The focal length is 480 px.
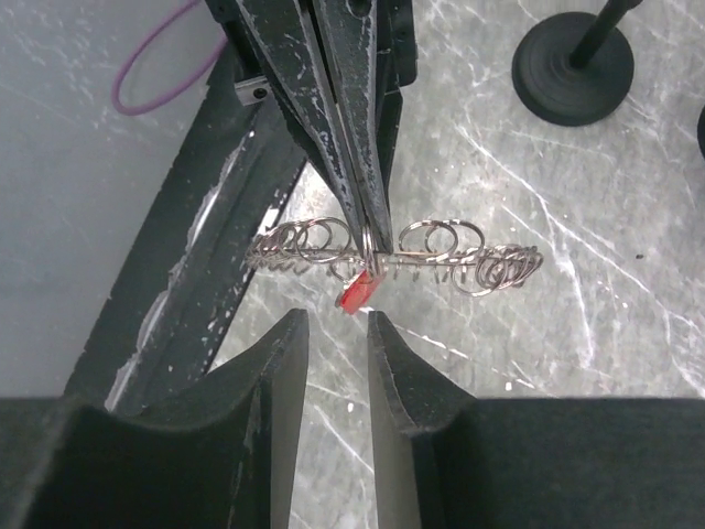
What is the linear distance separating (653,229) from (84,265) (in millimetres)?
540

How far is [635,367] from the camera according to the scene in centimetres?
42.1

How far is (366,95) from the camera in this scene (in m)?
0.153

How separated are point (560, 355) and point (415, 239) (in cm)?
16.6

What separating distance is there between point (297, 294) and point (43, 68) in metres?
0.360

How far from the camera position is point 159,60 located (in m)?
0.485

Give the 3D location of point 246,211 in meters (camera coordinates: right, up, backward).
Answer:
(-0.102, 0.051, -0.461)

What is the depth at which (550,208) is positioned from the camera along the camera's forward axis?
443mm

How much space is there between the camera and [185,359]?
0.449m

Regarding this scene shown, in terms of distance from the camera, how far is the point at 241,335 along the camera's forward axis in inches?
17.71

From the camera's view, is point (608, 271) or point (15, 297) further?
point (15, 297)

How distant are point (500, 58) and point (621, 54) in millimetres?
108

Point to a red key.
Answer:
(356,293)

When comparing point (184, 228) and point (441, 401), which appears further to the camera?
point (184, 228)

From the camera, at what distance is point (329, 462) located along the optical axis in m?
0.430

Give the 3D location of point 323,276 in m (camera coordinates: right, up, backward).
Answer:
(-0.028, -0.011, -0.451)

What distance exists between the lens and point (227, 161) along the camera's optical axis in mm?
466

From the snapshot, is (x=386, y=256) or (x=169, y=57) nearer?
(x=386, y=256)

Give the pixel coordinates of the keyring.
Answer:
[429,256]
